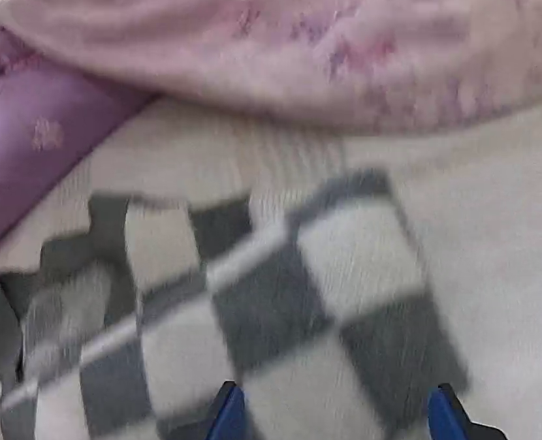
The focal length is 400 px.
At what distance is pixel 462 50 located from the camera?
0.619ft

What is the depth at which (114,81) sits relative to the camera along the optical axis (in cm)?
33.8

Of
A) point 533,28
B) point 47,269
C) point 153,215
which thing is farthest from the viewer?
point 47,269

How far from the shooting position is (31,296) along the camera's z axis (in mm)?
312

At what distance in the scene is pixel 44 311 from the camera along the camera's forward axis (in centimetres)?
29.6

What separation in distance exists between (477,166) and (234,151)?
0.159m

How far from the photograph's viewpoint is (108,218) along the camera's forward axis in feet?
0.854

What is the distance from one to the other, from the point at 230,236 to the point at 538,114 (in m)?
0.191

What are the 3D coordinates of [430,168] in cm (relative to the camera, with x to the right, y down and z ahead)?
(8.4, -3.0, 20.3)

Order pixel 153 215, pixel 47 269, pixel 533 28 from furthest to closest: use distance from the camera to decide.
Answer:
pixel 47 269 → pixel 153 215 → pixel 533 28

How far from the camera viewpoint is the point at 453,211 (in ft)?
0.607

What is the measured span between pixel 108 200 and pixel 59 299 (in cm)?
10.0

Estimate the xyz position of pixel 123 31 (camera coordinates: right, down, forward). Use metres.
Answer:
(-0.127, -0.161, 0.297)

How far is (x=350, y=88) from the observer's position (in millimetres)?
224

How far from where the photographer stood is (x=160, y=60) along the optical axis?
29.3cm

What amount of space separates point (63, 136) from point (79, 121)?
2.3 cm

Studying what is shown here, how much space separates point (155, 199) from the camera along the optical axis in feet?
0.954

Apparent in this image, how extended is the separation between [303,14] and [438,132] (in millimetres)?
120

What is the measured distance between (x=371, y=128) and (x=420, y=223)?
0.231 feet

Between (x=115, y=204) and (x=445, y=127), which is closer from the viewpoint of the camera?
(x=445, y=127)

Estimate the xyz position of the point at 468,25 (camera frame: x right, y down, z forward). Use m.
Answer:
(0.101, -0.112, 0.183)

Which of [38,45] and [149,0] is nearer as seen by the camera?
[149,0]
